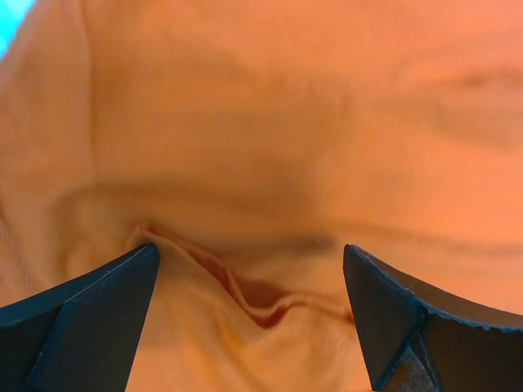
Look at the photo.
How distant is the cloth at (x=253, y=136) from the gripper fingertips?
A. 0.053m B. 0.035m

A. 0.053m

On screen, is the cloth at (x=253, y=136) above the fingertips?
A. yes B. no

A. yes

